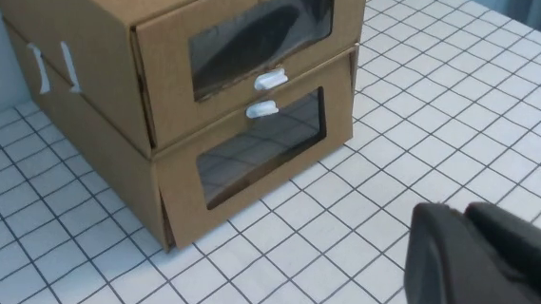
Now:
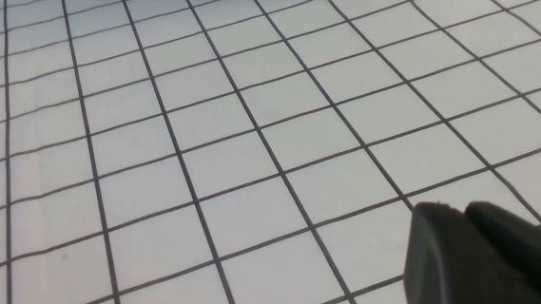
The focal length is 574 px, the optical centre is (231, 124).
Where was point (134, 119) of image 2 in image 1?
out of view
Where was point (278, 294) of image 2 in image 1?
out of view
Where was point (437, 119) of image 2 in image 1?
out of view
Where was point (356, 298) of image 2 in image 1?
out of view
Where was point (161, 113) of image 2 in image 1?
out of view
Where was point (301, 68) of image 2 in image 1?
out of view
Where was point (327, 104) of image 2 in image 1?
out of view
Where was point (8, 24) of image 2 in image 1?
out of view
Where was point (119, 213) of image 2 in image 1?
out of view
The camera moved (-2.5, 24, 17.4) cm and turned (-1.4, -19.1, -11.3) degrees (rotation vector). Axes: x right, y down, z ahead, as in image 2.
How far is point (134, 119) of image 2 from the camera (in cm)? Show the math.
Same point in image 1: out of view, so can't triangulate
Estimated depth: about 36.0 cm
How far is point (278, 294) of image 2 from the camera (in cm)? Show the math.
Same point in image 1: out of view, so can't triangulate
Estimated depth: about 25.6 cm
